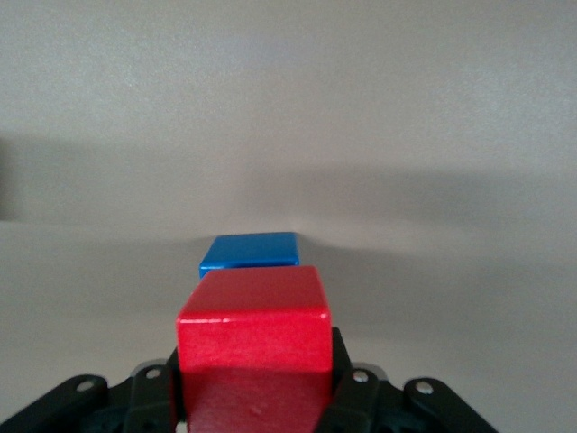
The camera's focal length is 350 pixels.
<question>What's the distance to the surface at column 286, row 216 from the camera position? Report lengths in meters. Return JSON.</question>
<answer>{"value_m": 0.22}</answer>
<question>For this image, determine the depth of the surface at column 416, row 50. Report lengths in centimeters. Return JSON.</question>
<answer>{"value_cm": 19}</answer>
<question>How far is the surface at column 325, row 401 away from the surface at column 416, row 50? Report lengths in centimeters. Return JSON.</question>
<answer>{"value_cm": 18}</answer>
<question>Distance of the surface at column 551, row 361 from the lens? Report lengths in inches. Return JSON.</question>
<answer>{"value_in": 10}</answer>
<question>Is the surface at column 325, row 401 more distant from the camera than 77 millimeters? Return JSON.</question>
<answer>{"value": true}</answer>
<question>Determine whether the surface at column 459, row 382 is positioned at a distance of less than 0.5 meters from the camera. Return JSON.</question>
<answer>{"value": true}</answer>
